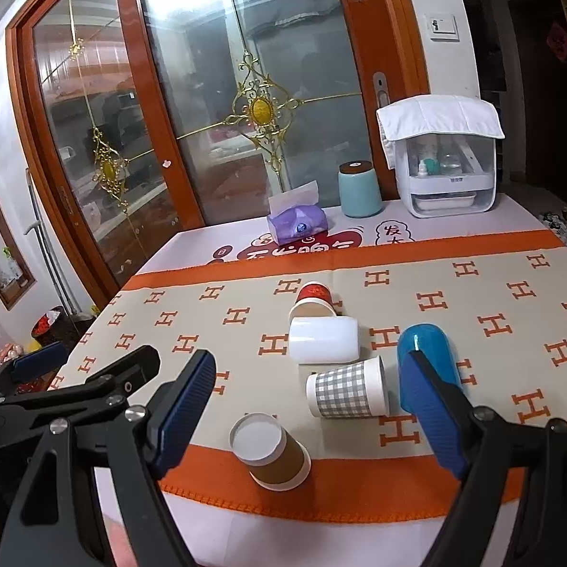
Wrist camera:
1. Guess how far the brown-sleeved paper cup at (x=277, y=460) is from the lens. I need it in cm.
Roughly 22.6 cm.
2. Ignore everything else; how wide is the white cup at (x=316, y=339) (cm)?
6.3 cm wide.
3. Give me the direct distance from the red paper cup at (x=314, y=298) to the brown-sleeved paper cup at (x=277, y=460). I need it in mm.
roughly 233 mm
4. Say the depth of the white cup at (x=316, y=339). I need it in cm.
37.3 cm, roughly.
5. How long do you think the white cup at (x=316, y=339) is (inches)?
It measures roughly 3.6 in.
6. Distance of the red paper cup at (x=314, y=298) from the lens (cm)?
That's 41.3 cm.
